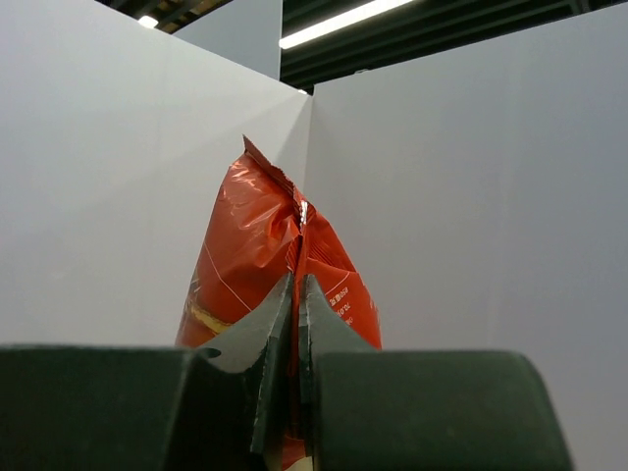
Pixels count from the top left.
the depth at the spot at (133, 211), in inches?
22.3 in

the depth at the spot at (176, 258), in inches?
24.1 in

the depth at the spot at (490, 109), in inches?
21.3 in

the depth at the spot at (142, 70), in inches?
22.3 in

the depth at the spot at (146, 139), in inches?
22.6 in

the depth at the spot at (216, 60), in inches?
25.6 in

